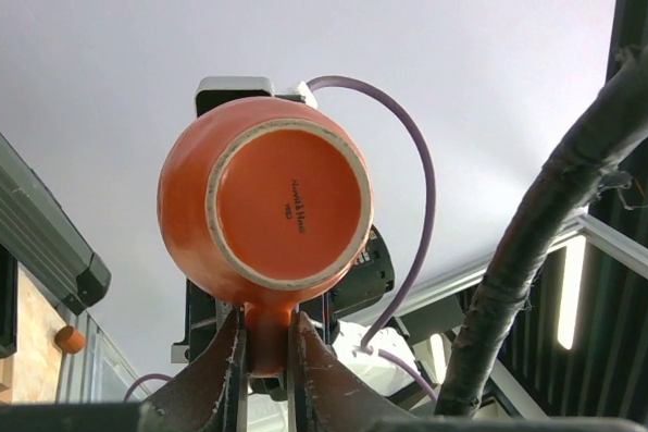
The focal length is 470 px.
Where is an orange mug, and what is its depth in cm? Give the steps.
Location: (265, 195)
Edge pixels: (206, 291), (322, 114)
Apparent span = sqrt((322 - 206)^2 + (291 - 114)^2) = 212 px
Physical span ≈ 5.1 cm
Depth = focal length * physical span / apparent span = 470 * 5.1 / 212 = 11.3 cm
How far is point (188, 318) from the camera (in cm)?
24.0
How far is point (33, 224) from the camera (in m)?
0.359
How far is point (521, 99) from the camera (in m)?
0.755
